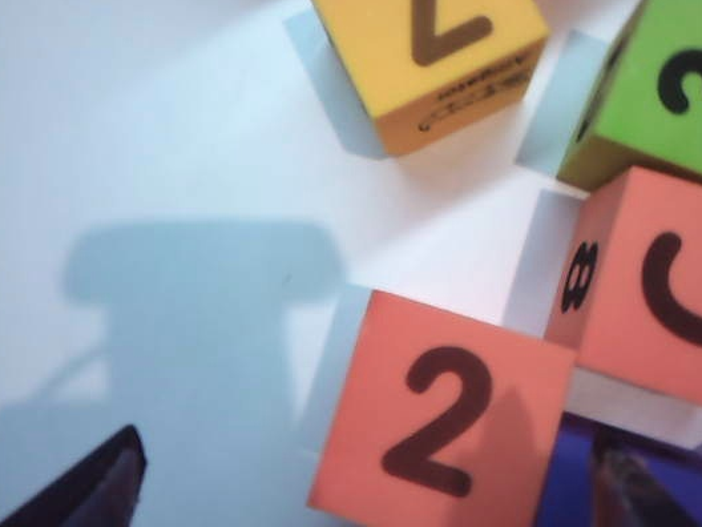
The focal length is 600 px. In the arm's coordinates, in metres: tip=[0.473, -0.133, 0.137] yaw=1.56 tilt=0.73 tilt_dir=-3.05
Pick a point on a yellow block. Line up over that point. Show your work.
Yellow block: at (431, 17)
Where the gripper would land: (396, 419)
Gap right in the image ≈ 0.006 m
Gap up in the image ≈ 0.097 m
Image right, in the arm's axes = (cos(yaw), sin(yaw)) = (cos(1.56), sin(1.56)) = (0.011, 1.000)
Image up, in the arm's axes = (-sin(yaw), cos(yaw)) = (-1.000, 0.011)
Move = gap right × image right + gap up × image up = 0.006 × (0.011, 1.000) + 0.097 × (-1.000, 0.011) = (-0.097, 0.007) m
Goal = tip + move = (0.473, -0.133) + (-0.097, 0.007) = (0.376, -0.126) m
Distance to move = √((-0.097)² + 0.007²) = 0.097 m
Lined up before moving (within 0.02 m)? 0.097 ≥ 0.02, so no
